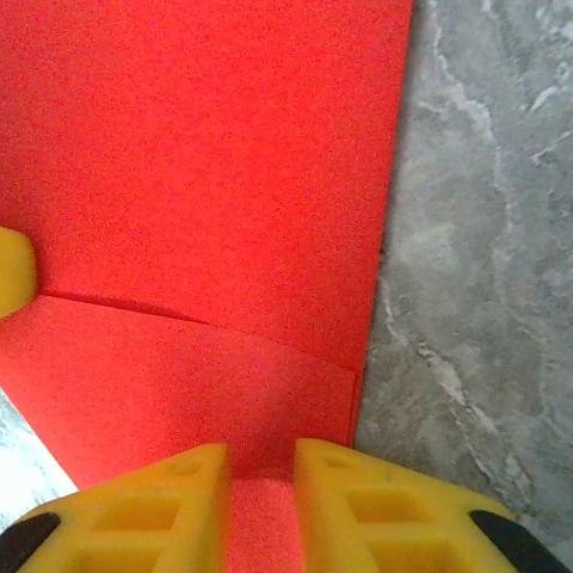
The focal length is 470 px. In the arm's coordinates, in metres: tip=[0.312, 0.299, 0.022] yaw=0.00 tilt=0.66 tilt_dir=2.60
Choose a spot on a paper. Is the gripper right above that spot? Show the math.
Paper: at (188, 179)
Going straight down, the gripper lands at: (265, 463)
Gap right in the image ≈ -0.014 m
Gap up in the image ≈ 0.057 m
Image right, in the arm's axes = (cos(yaw), sin(yaw)) = (cos(0.00), sin(0.00)) = (1.000, 0.000)
Image up, in the arm's axes = (-sin(yaw), cos(yaw)) = (0.000, 1.000)
Move = gap right * image right + gap up * image up = -0.014 * (1.000, 0.000) + 0.057 * (0.000, 1.000) = (-0.014, 0.057) m
New position = tip + move = (0.312, 0.299) + (-0.014, 0.057) = (0.298, 0.356) m
Distance to move = sqrt((-0.014)^2 + 0.057^2) = 0.059 m
Lined up (within 0.02 m)? 0.059 >= 0.02, so no
